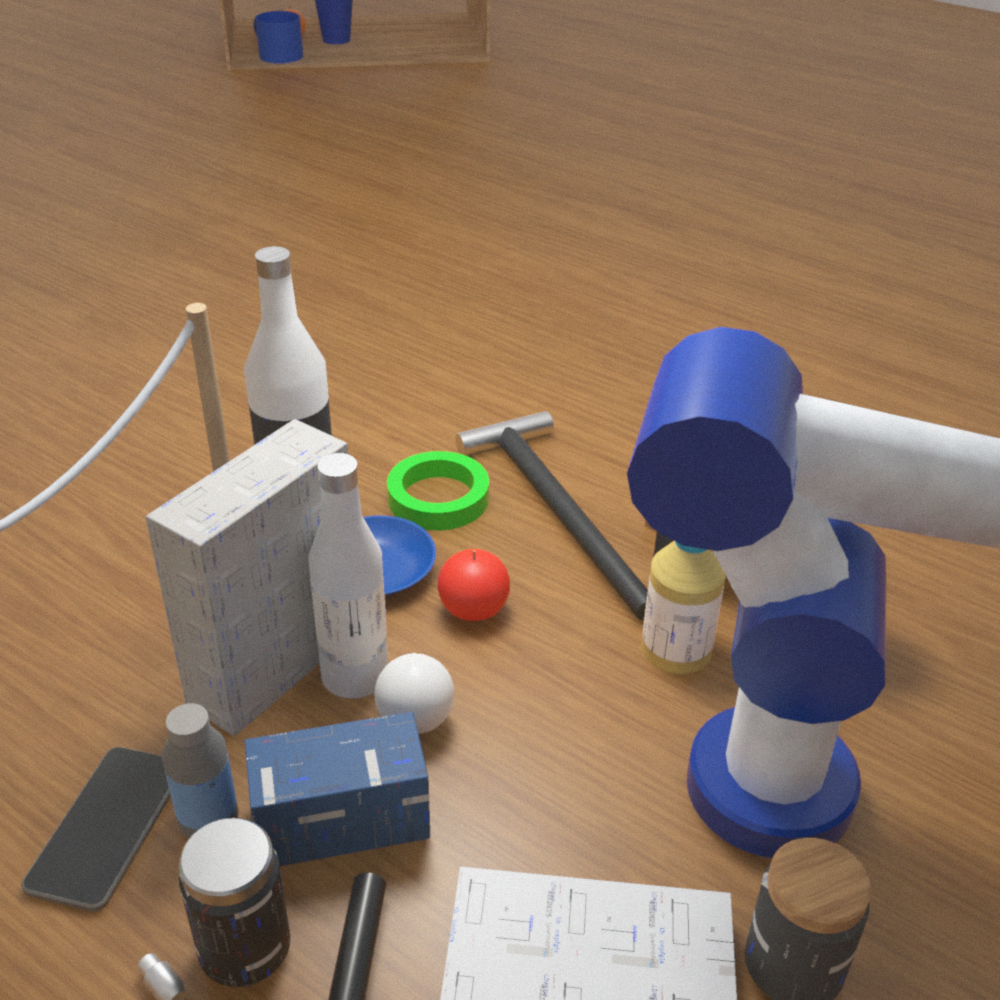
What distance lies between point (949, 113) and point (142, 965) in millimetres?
2042

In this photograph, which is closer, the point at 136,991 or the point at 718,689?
the point at 136,991

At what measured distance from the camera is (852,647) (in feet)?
2.548

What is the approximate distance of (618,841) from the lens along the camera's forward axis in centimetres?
92.1

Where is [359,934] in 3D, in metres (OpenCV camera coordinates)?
(-0.098, 0.303, 0.827)

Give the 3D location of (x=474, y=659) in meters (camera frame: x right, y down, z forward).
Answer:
(-0.023, 0.145, 1.074)

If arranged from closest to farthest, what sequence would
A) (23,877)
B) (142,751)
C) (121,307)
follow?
1. (23,877)
2. (142,751)
3. (121,307)

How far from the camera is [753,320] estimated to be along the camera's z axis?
157.4 centimetres

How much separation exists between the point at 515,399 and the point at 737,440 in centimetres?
72.5

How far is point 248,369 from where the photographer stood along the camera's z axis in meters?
1.096

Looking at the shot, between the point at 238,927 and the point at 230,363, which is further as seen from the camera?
the point at 230,363

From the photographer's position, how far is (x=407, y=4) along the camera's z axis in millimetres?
2705

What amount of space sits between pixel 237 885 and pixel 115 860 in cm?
18.2

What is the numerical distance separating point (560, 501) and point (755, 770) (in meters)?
0.402

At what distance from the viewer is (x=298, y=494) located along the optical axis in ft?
3.101

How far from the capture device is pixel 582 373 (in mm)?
1463

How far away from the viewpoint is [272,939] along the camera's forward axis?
31.67 inches
